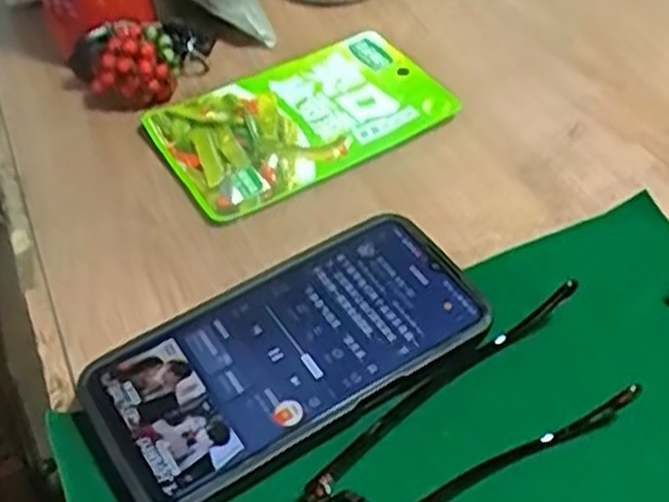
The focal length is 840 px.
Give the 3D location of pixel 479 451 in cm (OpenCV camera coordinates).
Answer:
(5.6, 7.7, 32.4)

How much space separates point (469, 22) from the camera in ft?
1.82

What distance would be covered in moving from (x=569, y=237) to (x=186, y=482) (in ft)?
0.70

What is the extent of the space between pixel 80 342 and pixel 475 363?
182mm

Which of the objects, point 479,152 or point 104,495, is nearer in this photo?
point 104,495

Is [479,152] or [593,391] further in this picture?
[479,152]

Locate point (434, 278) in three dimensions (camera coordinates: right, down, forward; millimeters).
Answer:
(45, 12, 378)

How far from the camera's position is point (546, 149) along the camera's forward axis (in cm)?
45.7

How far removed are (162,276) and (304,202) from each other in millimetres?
82

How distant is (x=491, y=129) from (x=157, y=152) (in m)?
0.19

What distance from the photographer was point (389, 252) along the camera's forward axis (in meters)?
0.39

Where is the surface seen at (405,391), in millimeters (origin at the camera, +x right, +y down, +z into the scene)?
(29, 57, 344)

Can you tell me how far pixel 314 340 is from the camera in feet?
1.17

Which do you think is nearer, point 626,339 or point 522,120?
point 626,339

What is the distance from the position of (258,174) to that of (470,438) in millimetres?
191

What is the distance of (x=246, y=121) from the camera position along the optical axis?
18.84 inches

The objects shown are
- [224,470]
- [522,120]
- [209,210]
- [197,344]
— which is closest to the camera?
[224,470]

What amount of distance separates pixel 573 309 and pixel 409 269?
7.5 centimetres

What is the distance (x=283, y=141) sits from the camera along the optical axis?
0.46 meters

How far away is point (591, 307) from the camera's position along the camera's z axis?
1.229 feet

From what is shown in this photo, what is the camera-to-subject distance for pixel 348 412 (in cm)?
33.8

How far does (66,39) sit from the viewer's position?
1.656 ft

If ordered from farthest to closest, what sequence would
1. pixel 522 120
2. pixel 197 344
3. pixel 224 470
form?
pixel 522 120, pixel 197 344, pixel 224 470
